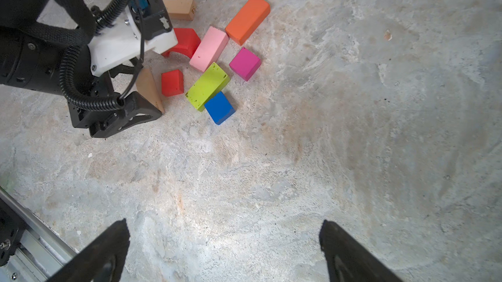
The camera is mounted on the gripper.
**Does the magenta cube at pixel [245, 63] need to move down or up in the image so that it reaches the blue cube at pixel [220, 109]?**
down

**Would shifting the magenta cube at pixel [245, 63] to the right be the way to align it with the stationary gripper?**
no

**Can you tell if the red block at pixel [171, 77] is to the right of your hand?**
no

**With respect to the red block at pixel [171, 77], what is the relative position of the blue cube at pixel [220, 109] along the camera's left/right, up/down and forward/back axes? Use inches. No need to be exact.**
3 right, 2 down, 1 back

**Would a 20 inches forward shift leave the gripper's fingertips short of the magenta cube at pixel [245, 63]?**
no

